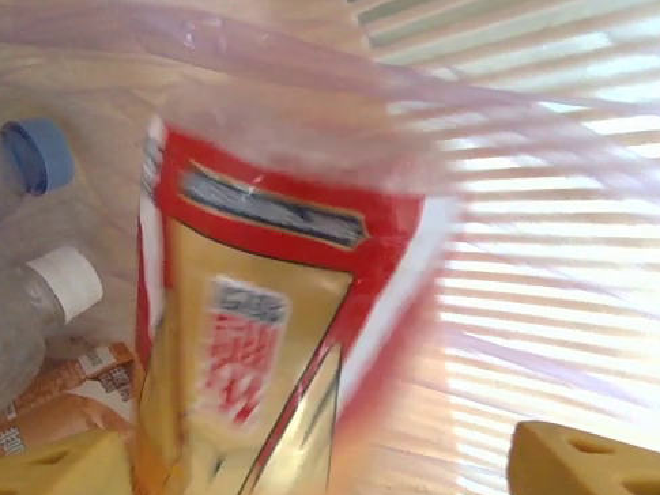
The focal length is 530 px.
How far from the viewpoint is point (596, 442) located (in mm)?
81

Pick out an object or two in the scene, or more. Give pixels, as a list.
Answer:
- blurred red-and-gold-labelled bottle [268, 342]

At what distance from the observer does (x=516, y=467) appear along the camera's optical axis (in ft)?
0.30

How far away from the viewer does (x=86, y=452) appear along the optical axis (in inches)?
3.13

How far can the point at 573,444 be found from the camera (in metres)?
0.08

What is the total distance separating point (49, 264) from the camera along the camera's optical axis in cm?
24.1

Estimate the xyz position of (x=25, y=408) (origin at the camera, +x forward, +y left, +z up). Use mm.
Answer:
(218, 130, -69)

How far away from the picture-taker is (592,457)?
7.6 centimetres

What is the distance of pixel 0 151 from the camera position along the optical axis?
0.23m

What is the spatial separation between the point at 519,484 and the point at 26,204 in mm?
233

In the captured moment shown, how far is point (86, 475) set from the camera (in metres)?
0.08

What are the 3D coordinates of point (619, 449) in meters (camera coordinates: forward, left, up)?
(0.079, -0.043, -0.030)
